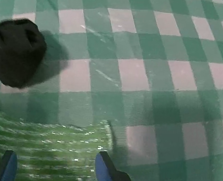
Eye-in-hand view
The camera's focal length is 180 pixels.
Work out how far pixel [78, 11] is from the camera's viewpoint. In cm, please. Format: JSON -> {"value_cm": 21}
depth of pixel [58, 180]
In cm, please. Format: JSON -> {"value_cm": 14}
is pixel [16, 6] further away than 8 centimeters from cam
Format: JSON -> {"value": true}
